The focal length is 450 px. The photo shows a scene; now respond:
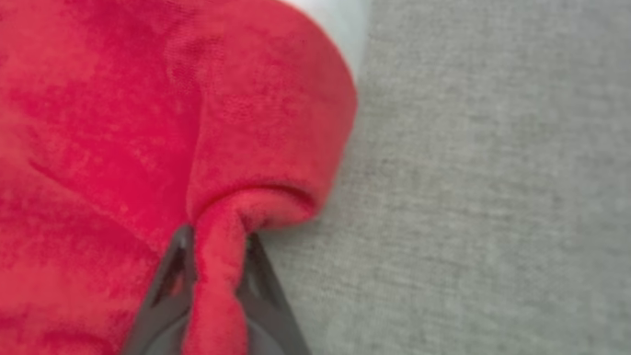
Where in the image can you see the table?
(556, 257)

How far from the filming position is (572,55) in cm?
13.2

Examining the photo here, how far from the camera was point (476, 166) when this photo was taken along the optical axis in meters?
0.109

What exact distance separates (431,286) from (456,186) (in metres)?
0.025

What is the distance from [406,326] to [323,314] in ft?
0.050

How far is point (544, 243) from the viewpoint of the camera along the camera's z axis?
0.097m

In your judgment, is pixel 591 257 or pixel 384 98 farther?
pixel 384 98

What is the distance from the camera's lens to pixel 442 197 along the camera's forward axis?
10.4 cm

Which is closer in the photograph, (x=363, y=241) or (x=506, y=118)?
(x=363, y=241)

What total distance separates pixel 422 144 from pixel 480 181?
0.015m

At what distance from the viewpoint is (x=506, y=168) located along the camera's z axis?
4.28 inches

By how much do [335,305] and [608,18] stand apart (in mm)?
115

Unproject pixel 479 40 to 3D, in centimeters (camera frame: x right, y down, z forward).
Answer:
(4.4, -3.7, 13.8)

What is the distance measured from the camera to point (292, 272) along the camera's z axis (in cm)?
9.3

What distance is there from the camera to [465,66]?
0.131 metres

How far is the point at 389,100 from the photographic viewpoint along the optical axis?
124mm

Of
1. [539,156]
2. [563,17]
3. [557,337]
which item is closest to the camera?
[557,337]

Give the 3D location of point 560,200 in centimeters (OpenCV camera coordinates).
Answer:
(4.9, 0.5, 10.3)
